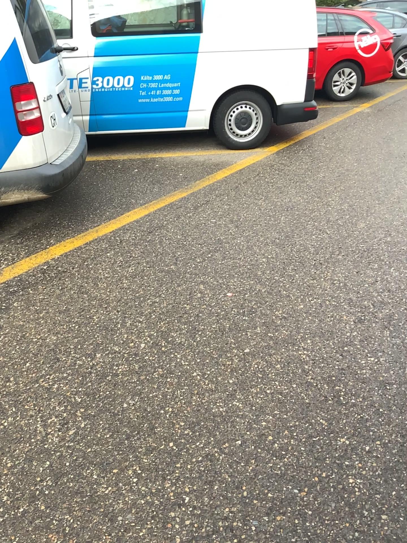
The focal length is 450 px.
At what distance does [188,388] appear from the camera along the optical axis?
6.58 ft

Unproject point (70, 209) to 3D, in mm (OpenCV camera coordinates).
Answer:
(-1113, -466, 3783)

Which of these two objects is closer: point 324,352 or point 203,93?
point 324,352

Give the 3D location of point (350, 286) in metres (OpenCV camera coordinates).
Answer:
(0.89, 0.13, 2.72)

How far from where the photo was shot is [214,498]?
5.09ft

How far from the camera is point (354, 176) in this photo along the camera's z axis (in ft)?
14.5

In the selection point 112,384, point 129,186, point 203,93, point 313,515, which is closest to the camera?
point 313,515

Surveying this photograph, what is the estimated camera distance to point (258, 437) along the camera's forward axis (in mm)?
1772

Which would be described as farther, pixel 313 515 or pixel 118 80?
pixel 118 80

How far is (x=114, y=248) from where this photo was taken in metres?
3.20

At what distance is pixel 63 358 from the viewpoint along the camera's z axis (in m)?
2.19

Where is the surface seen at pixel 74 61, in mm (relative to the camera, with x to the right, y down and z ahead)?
(-1313, -2085, 4609)

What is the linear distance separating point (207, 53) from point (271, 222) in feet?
7.57

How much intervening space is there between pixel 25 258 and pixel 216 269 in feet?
4.29

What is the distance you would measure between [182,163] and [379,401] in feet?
11.5

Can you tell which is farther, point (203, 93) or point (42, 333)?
point (203, 93)

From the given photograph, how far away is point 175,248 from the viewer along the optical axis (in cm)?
319

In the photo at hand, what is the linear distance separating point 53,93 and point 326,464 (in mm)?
2720

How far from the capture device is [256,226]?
137 inches

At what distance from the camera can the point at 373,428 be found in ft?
5.91

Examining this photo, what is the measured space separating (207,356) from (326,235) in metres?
1.59

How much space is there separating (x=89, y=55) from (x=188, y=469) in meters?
4.28

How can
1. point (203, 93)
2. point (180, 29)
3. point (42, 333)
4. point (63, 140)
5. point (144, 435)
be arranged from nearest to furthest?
point (144, 435), point (42, 333), point (63, 140), point (180, 29), point (203, 93)
